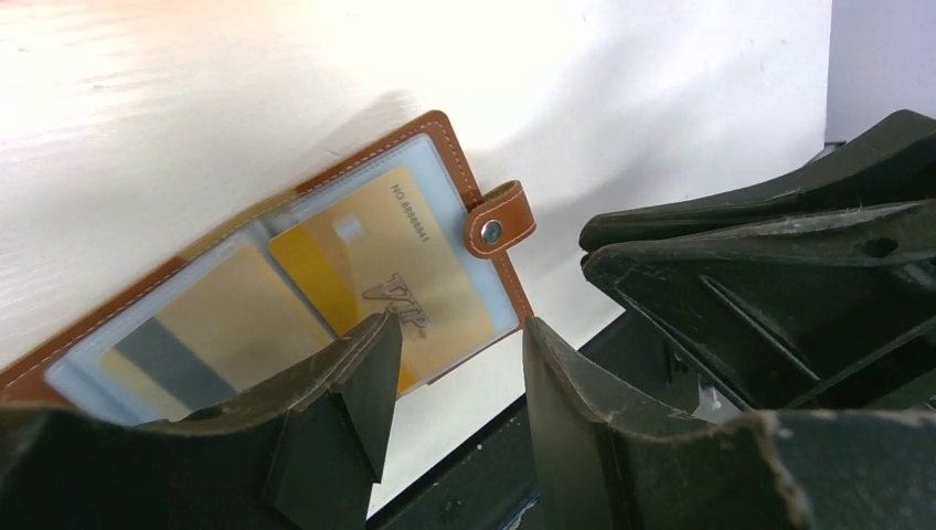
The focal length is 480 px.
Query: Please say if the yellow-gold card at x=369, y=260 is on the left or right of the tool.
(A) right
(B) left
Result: (B) left
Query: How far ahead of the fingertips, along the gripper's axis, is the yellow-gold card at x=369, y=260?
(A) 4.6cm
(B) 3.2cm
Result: (B) 3.2cm
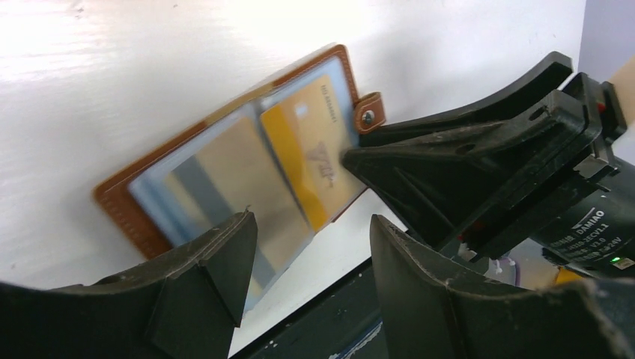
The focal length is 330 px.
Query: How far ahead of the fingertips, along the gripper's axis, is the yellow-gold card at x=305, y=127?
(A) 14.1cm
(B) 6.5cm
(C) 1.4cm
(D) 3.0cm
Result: (B) 6.5cm
